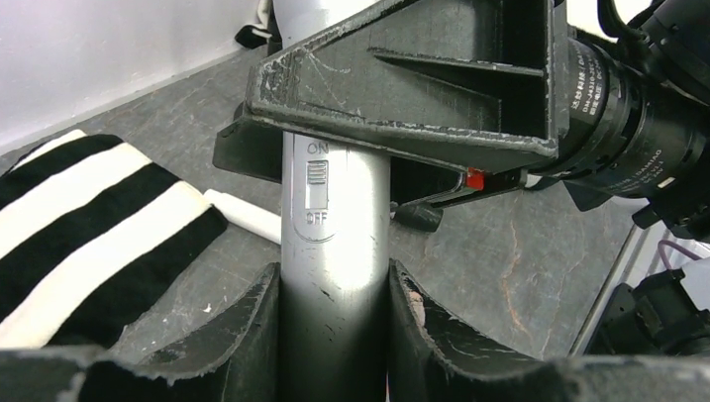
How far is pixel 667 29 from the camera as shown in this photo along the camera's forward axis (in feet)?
0.572

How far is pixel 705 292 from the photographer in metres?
0.429

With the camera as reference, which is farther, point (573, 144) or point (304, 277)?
point (573, 144)

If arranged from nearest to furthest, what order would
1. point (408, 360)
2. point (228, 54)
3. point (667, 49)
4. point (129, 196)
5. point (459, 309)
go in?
point (408, 360) < point (667, 49) < point (129, 196) < point (459, 309) < point (228, 54)

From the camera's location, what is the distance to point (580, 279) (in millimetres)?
618

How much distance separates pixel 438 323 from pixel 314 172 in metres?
0.054

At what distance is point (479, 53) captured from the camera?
133mm

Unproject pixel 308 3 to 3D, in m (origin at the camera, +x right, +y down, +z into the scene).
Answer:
(-0.014, -0.058, 0.127)

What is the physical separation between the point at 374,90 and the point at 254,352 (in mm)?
72

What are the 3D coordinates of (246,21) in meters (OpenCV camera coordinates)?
(-0.201, -0.331, 0.792)

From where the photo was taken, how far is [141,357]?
1.401 ft

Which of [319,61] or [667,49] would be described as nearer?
[319,61]

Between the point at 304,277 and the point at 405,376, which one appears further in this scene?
the point at 304,277

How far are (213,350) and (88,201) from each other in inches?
19.91

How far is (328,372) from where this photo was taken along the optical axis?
114 millimetres

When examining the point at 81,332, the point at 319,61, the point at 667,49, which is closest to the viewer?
the point at 319,61

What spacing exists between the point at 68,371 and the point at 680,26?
0.716 feet

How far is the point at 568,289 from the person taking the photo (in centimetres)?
60.1

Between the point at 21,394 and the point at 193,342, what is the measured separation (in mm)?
50

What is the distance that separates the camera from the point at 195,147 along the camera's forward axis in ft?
2.028

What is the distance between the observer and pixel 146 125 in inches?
24.53

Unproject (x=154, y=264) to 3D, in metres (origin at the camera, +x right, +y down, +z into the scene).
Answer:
(-0.220, 0.070, 0.460)

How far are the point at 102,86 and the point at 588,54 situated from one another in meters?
0.670
